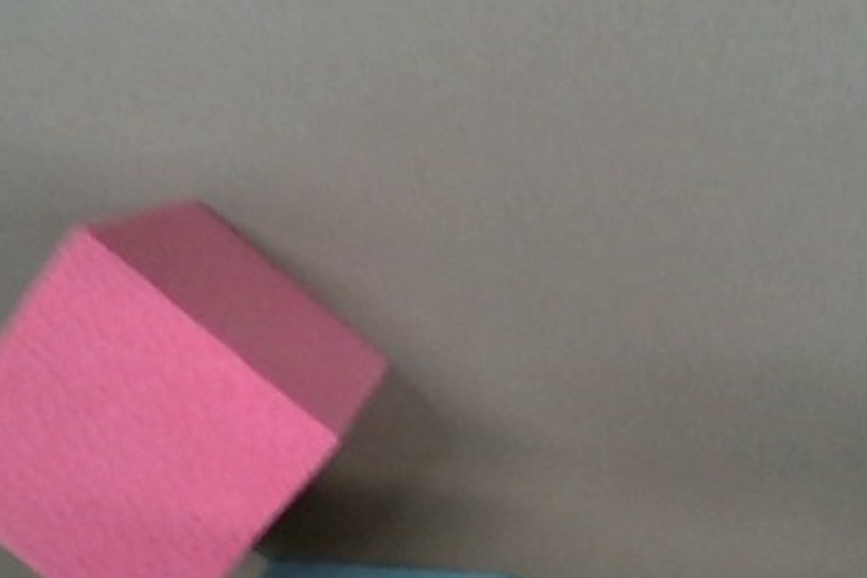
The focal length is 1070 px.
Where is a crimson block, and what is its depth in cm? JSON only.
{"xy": [141, 427], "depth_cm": 19.1}
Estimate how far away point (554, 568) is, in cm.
25.1
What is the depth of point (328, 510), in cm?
25.3
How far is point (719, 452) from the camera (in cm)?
24.2
